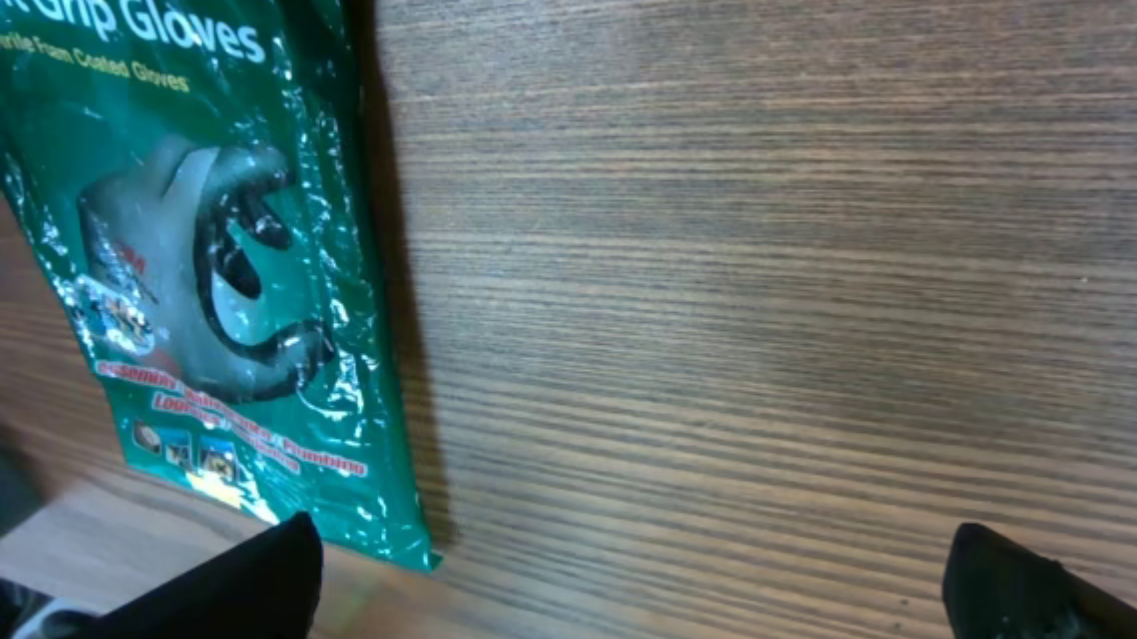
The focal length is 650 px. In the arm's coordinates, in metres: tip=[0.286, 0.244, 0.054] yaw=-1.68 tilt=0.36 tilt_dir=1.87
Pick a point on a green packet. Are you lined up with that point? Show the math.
Green packet: pixel (184, 166)
Going straight down, the gripper lands at: (730, 320)
Offset right in the image ≈ -0.138 m
Offset up in the image ≈ 0.025 m
Image right, in the arm's axes = (cos(yaw), sin(yaw)) = (cos(-1.68), sin(-1.68)) = (-0.109, -0.994)
Image up, in the arm's axes = (-sin(yaw), cos(yaw)) = (0.994, -0.109)
Move = offset right × image right + offset up × image up = -0.138 × (-0.109, -0.994) + 0.025 × (0.994, -0.109) = (0.040, 0.134) m
Target = tip + move = (0.286, 0.244) + (0.040, 0.134) = (0.326, 0.378) m
Length of the move = √(0.040² + 0.134²) = 0.140 m
Lined up (within 0.02 m)? 0.140 ≥ 0.02, so no
